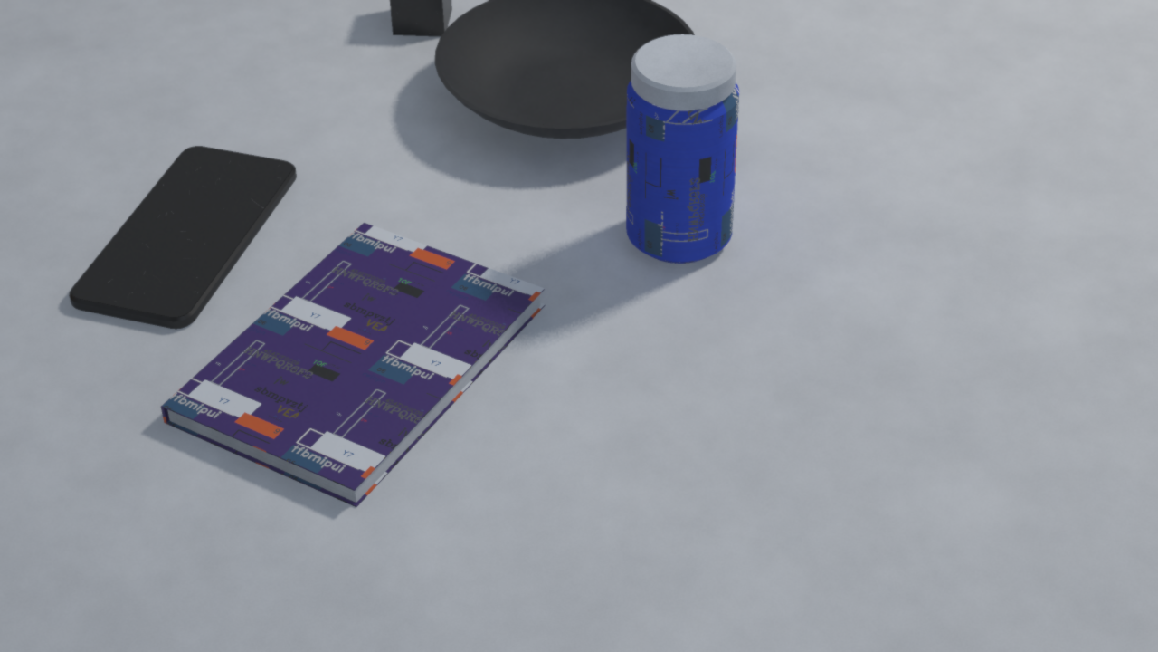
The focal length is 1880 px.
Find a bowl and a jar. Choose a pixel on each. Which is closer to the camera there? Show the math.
Bowl: pixel (550, 62), depth ≈ 123.8 cm
Jar: pixel (681, 148), depth ≈ 102.1 cm
Comparison: 102.1 < 123.8
Closer: jar
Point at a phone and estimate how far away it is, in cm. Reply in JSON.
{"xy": [184, 237], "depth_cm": 109.1}
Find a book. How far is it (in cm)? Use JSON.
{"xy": [355, 362], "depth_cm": 99.9}
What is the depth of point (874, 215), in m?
1.113
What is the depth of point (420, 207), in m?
1.124
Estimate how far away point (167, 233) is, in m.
1.095
